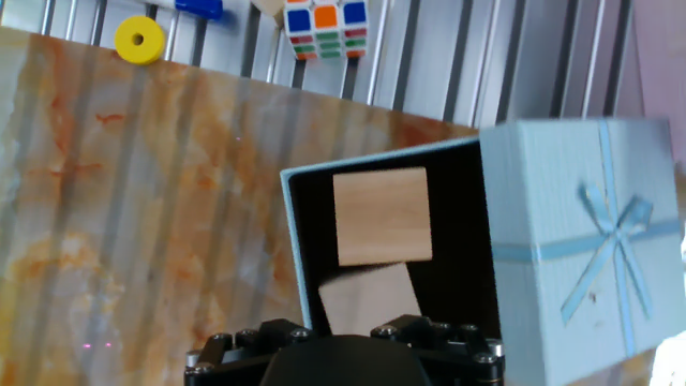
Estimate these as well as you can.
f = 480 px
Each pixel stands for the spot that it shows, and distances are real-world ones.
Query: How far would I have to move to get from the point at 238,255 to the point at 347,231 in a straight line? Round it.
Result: 4 inches
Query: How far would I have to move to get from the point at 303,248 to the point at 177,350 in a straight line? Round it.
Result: 6 inches
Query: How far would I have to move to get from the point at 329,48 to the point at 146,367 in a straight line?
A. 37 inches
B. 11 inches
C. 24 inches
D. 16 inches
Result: B. 11 inches
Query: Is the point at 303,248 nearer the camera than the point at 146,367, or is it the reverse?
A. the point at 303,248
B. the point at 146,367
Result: A. the point at 303,248
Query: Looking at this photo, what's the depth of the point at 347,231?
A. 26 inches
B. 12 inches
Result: B. 12 inches
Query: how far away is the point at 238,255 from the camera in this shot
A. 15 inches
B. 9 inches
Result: A. 15 inches
